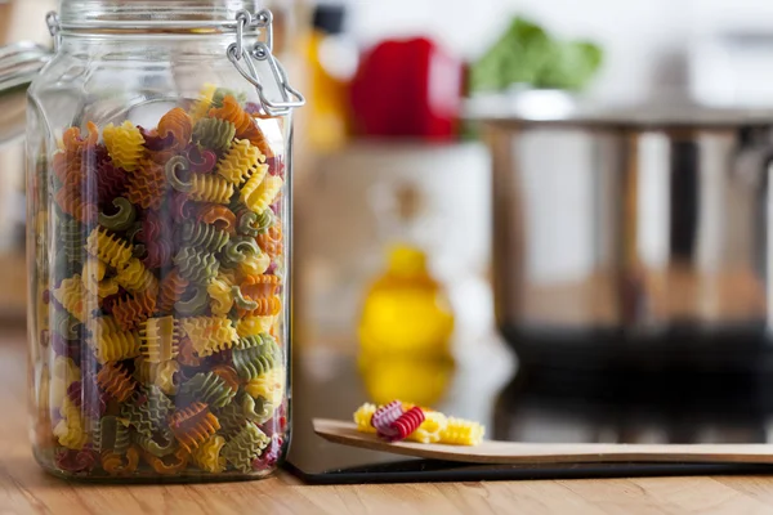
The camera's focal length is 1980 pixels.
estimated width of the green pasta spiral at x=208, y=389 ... 15 mm.
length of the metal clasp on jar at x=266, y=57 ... 57 mm.
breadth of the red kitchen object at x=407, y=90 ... 81 mm.
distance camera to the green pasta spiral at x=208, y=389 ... 965 mm.
